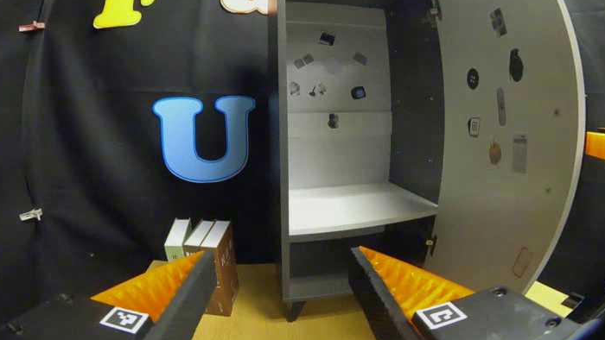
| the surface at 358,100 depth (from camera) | 795 millimetres |
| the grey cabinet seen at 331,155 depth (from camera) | 818 millimetres |
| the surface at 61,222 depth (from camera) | 659 millimetres |
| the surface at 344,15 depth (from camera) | 718 millimetres |
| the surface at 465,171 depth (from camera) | 493 millimetres |
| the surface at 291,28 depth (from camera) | 698 millimetres |
